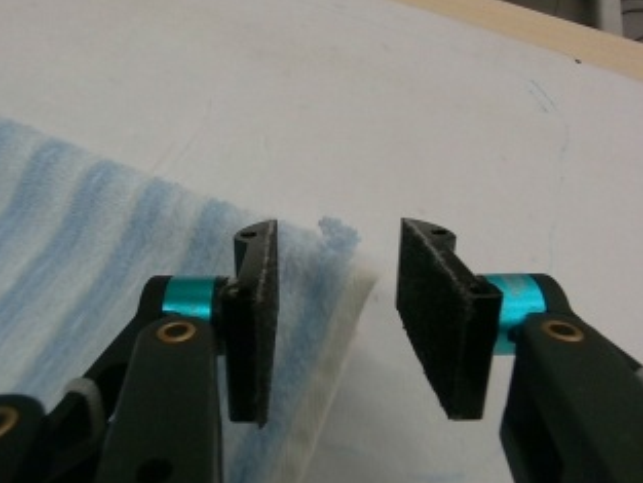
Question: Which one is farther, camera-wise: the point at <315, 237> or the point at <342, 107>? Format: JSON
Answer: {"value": "point at <342, 107>"}

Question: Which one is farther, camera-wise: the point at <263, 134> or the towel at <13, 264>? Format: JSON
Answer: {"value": "point at <263, 134>"}

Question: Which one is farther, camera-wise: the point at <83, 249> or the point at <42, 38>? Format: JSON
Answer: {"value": "point at <42, 38>"}

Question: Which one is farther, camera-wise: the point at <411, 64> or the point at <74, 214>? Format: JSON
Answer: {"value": "point at <411, 64>"}

